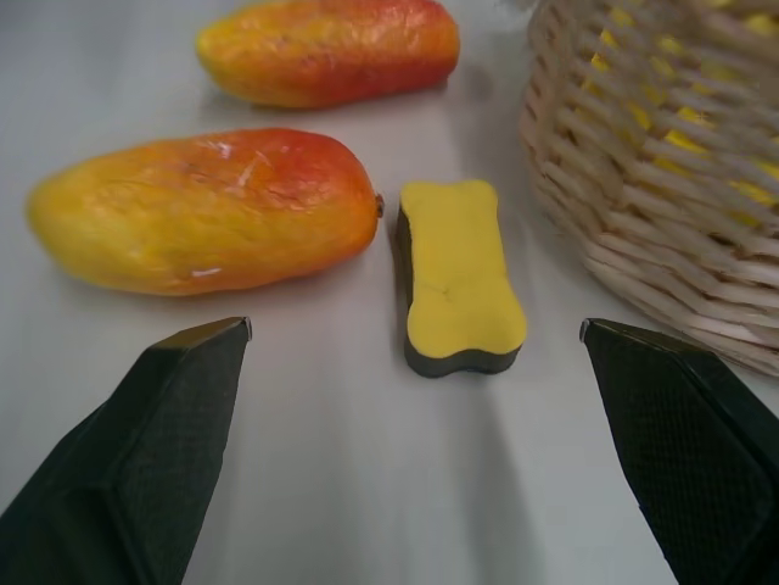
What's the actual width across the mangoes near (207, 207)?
about 0.050 m

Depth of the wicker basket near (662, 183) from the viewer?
about 0.138 m

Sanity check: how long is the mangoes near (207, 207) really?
about 0.106 m

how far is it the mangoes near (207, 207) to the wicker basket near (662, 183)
about 0.134 m

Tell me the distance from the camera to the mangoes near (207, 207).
about 0.145 m

